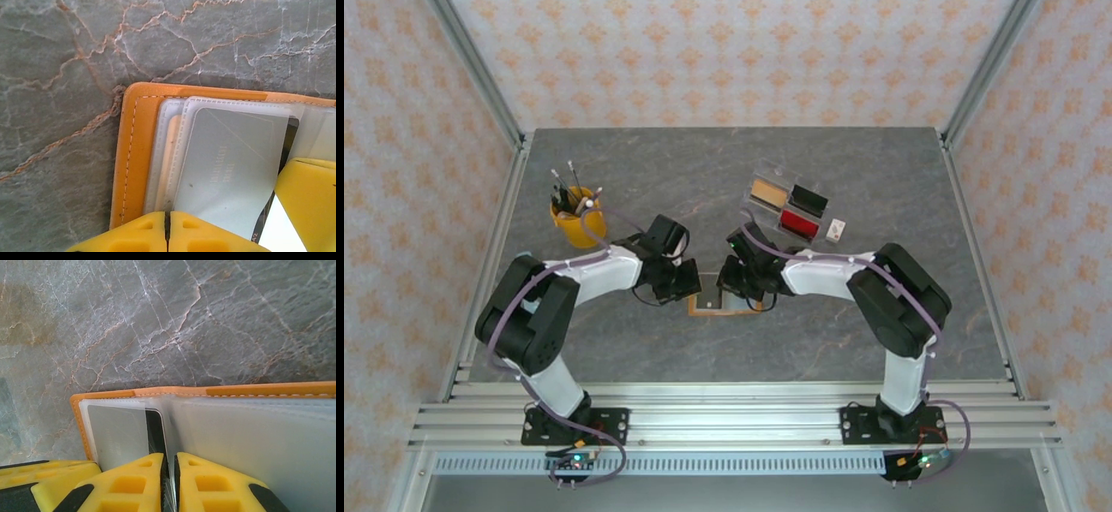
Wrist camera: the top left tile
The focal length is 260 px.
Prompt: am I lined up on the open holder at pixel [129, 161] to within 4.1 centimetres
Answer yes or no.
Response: Yes

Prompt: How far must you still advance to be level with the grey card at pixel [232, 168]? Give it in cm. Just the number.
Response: 1.4

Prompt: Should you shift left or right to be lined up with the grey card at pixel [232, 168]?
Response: right

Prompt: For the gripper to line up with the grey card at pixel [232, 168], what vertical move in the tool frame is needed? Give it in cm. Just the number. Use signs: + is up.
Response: 1.5

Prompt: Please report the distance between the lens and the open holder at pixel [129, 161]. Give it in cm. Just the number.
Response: 8.4

